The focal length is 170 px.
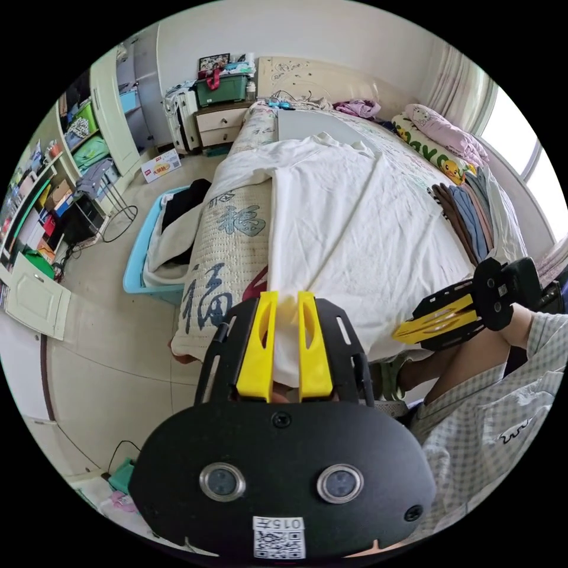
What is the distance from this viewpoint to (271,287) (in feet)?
0.658

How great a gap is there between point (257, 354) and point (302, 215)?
0.252 metres

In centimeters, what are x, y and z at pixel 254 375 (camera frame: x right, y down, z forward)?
(-1.4, 3.7, 6.5)

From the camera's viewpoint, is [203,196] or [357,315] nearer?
[357,315]

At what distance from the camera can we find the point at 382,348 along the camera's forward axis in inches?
8.60

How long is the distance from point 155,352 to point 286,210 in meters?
0.846

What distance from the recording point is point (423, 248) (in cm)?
27.3

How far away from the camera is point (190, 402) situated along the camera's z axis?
1.789 ft

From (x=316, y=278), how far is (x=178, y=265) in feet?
1.742

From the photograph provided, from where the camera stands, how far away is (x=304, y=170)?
0.340 metres

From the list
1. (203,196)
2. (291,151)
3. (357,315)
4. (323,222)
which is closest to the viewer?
(357,315)

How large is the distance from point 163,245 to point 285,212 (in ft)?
1.613

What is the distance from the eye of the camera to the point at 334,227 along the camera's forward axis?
10.43 inches

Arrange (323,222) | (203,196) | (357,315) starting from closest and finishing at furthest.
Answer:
(357,315) < (323,222) < (203,196)

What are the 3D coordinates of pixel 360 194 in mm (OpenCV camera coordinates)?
(165, -212, 319)

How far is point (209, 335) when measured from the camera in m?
0.200

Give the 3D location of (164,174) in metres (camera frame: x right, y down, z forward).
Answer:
(-1.256, -1.163, 1.167)

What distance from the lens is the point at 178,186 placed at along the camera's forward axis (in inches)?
42.59

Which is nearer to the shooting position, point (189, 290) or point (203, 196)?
point (189, 290)

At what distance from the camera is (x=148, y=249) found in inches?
22.35

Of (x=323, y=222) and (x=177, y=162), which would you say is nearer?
(x=323, y=222)

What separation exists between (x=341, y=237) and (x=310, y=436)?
0.268m

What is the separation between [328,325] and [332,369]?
0.028 m
